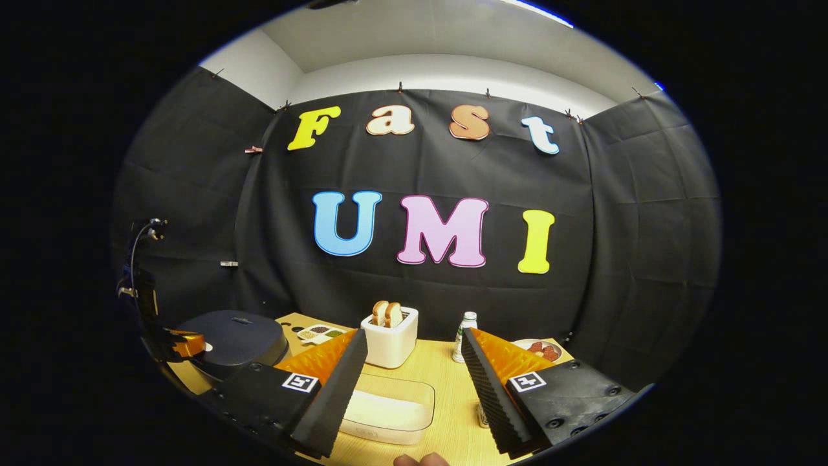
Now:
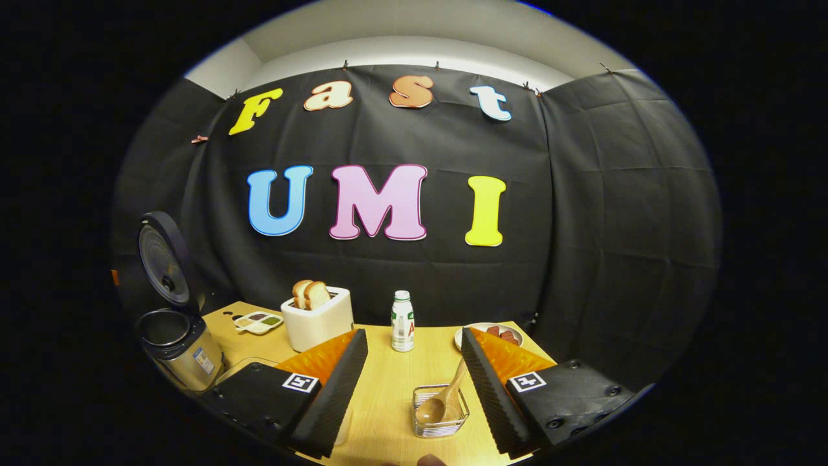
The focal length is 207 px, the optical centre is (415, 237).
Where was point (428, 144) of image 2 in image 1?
[488, 178]
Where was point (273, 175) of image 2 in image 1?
[340, 197]
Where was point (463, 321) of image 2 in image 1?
[511, 338]
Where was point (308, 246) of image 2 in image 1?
[373, 267]
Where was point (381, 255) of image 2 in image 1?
[443, 279]
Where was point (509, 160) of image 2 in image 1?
[557, 193]
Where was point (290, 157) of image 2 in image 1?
[357, 181]
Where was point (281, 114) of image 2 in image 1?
[343, 135]
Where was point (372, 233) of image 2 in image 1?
[438, 259]
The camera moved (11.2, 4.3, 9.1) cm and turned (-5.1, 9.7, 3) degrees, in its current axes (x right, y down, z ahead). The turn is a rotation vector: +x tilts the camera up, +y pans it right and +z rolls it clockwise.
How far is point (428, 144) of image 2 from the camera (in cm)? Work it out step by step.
Same point in image 1: (488, 178)
Lens distortion: too large to triangulate
Depth by eye ≈ 78.7 cm
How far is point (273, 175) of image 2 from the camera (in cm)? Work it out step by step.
Same point in image 1: (340, 197)
Lens distortion: too large to triangulate
Depth by eye ≈ 67.3 cm
